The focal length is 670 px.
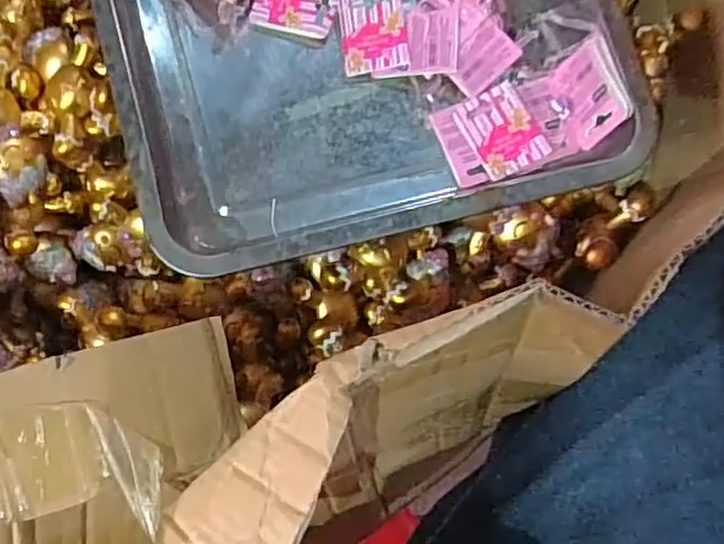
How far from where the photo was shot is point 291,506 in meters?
0.324

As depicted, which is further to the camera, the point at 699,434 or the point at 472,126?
the point at 472,126

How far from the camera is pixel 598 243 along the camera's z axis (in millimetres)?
541

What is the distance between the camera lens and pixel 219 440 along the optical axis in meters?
0.380

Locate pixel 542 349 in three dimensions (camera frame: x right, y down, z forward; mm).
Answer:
(94, 43, 382)

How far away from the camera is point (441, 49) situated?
499mm

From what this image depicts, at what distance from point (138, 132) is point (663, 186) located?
420 millimetres

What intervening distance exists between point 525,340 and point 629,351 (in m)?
0.090

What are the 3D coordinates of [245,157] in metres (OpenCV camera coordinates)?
(-0.085, -0.082, 0.475)

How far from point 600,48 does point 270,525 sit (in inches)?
14.70

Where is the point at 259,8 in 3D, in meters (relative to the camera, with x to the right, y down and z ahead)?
(-0.078, -0.192, 0.497)

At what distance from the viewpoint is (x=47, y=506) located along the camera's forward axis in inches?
12.77

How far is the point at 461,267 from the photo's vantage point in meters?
0.552

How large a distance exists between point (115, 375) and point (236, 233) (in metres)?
0.148

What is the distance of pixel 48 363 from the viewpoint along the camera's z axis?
33.2 cm

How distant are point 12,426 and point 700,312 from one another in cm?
39.5

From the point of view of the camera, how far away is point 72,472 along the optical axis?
337mm

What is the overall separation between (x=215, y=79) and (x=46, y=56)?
13.6cm

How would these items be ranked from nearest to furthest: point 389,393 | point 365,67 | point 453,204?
1. point 389,393
2. point 453,204
3. point 365,67

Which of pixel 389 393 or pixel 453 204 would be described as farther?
pixel 453 204

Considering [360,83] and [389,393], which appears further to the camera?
[360,83]

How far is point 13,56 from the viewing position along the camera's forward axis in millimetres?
474

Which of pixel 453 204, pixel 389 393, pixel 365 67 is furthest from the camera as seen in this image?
pixel 365 67
